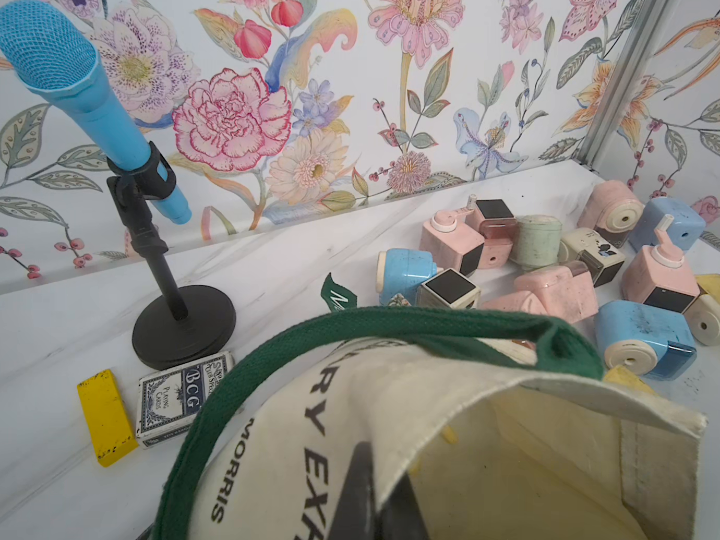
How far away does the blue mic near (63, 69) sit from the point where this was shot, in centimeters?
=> 23 centimeters
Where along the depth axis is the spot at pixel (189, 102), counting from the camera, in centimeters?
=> 45 centimeters
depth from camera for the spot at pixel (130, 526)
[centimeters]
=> 30 centimeters
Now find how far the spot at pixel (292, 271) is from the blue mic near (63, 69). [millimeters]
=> 310 millimeters
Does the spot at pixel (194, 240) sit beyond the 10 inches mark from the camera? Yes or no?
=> yes
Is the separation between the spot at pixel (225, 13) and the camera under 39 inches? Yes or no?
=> yes
